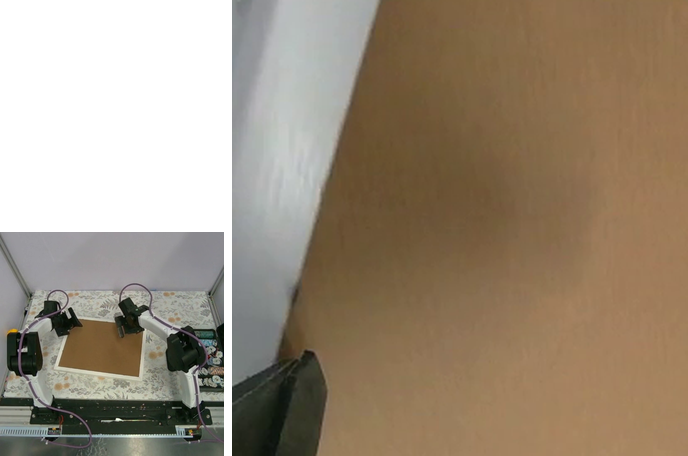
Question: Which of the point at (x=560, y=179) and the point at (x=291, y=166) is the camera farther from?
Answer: The point at (x=560, y=179).

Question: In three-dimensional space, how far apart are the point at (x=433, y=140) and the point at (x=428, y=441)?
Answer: 3.2 inches.

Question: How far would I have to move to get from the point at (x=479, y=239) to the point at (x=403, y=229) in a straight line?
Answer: 0.8 inches.

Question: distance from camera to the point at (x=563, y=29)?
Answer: 7.1 inches.

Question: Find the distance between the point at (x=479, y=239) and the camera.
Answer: 7.3 inches.

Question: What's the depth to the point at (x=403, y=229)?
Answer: 7.0 inches.

